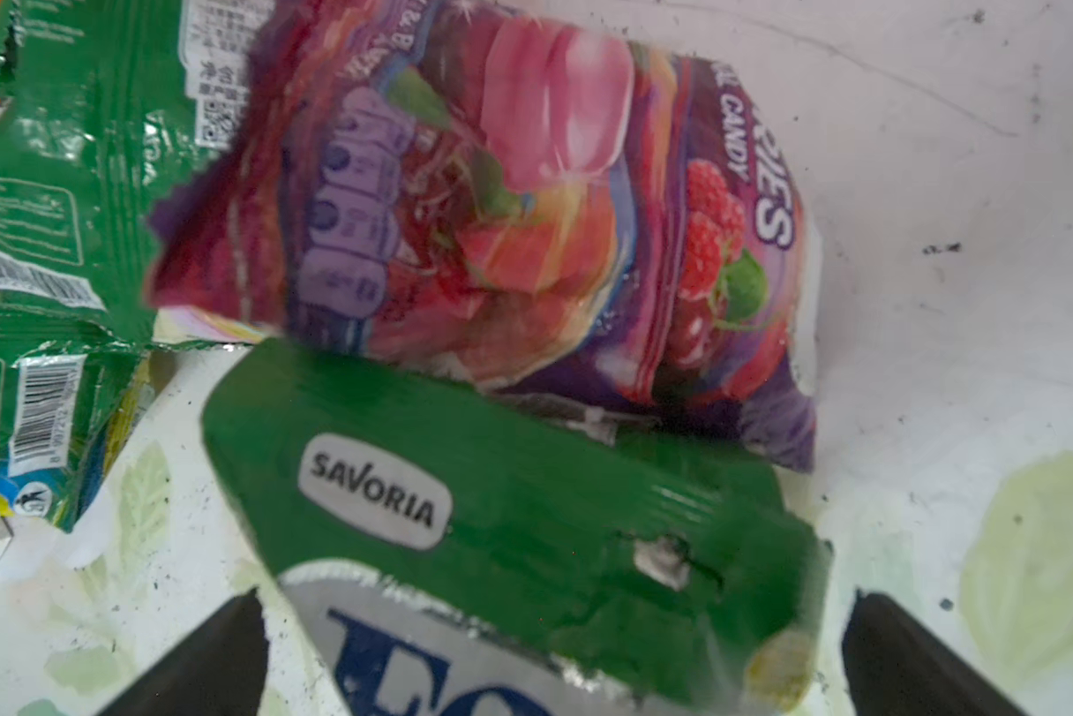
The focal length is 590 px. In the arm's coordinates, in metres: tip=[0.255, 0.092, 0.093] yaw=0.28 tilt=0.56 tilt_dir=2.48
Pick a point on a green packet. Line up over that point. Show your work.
Green packet: pixel (91, 94)
Going straight down, the gripper lands at: (549, 629)
Error right in the picture ≈ -0.105 m
Error up in the picture ≈ 0.090 m
Picture right, in the arm's axes = (cos(yaw), sin(yaw)) = (cos(0.28), sin(0.28)) = (0.961, 0.276)
Picture up, in the arm's axes = (-sin(yaw), cos(yaw)) = (-0.276, 0.961)
Move = error right · picture right + error up · picture up = -0.105 · (0.961, 0.276) + 0.090 · (-0.276, 0.961) = (-0.126, 0.058) m
Goal = tip + move = (0.255, 0.092) + (-0.126, 0.058) = (0.129, 0.150) m
Length of the move = √((-0.126)² + 0.058²) = 0.139 m
Lined up already (within 0.02 m)? 0.139 ≥ 0.02, so no
